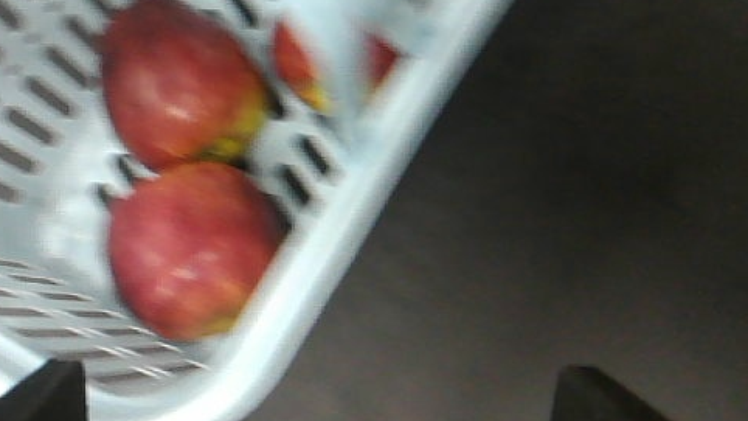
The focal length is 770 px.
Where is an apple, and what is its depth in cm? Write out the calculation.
Location: (196, 235)
Opposite edges: (114, 282), (276, 218)
Size in pixels = √((276 − 114)² + (282 − 218)²) = 174 px
Real size ≈ 7.2 cm
Distance = focal length × real size ÷ size in pixels = 770 × 7.2 ÷ 174 = 31.9 cm
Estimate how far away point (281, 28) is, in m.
0.345
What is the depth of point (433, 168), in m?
0.382
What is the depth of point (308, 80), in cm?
34.3
